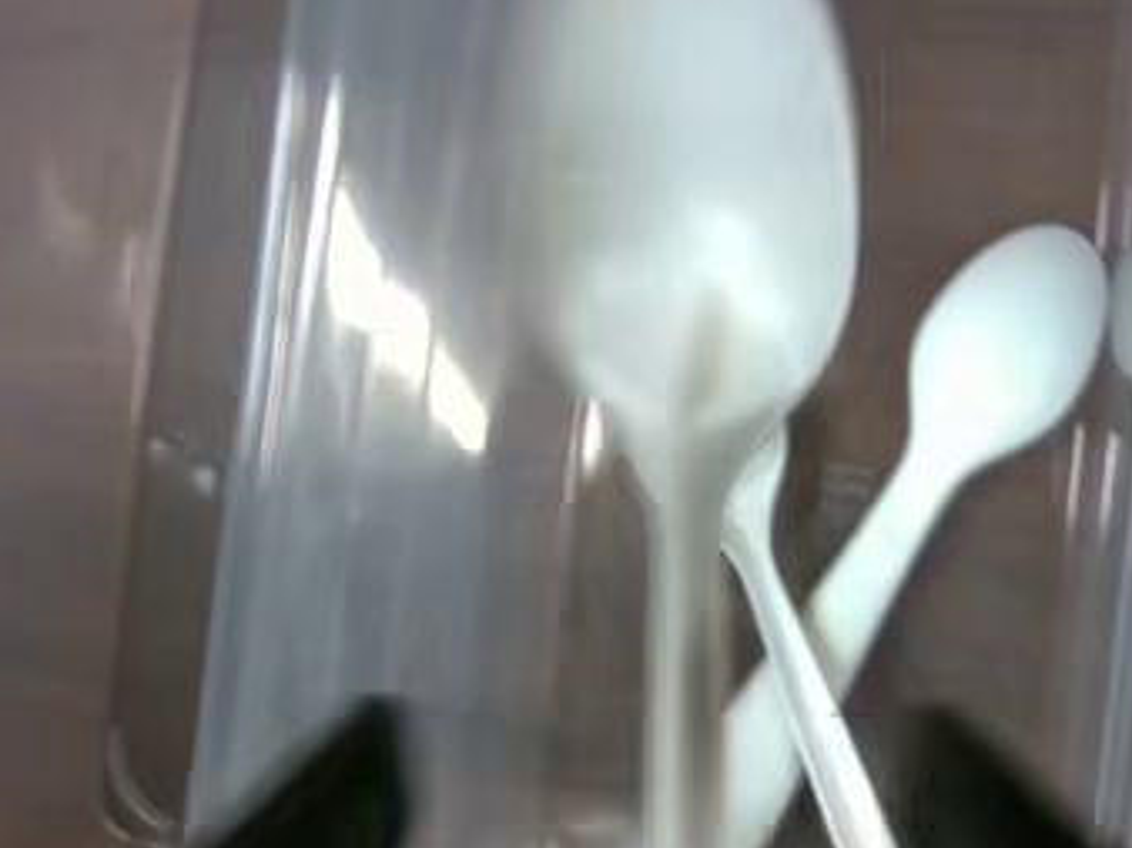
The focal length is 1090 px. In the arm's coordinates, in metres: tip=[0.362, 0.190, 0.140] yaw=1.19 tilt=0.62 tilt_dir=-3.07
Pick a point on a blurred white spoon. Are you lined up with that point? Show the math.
Blurred white spoon: pixel (674, 152)
Spot straight below the gripper: (859, 595)
Gap right in the image: about -0.042 m
Gap up in the image: about 0.100 m
Image right, in the arm's axes = (cos(yaw), sin(yaw)) = (cos(1.19), sin(1.19)) = (0.372, 0.928)
Image up, in the arm's axes = (-sin(yaw), cos(yaw)) = (-0.928, 0.372)
Move = gap right * image right + gap up * image up = -0.042 * (0.372, 0.928) + 0.100 * (-0.928, 0.372) = (-0.108, -0.002) m
Goal = tip + move = (0.362, 0.190) + (-0.108, -0.002) = (0.254, 0.188) m
Length of the move = sqrt((-0.108)^2 + (-0.002)^2) = 0.108 m
Lined up (within 0.02 m)? 0.108 >= 0.02, so no
